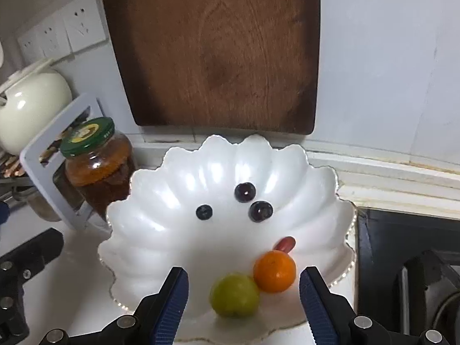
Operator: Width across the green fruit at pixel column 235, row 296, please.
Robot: roughly 4.8 cm
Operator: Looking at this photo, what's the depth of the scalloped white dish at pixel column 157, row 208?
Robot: The camera is 33.7 cm from the scalloped white dish at pixel column 157, row 208.
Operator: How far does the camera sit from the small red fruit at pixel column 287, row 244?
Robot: Close to 29.0 cm.
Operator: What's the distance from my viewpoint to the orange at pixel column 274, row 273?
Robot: Somewhere near 24.5 cm.
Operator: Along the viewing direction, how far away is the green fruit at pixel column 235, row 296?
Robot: Approximately 22.8 cm.
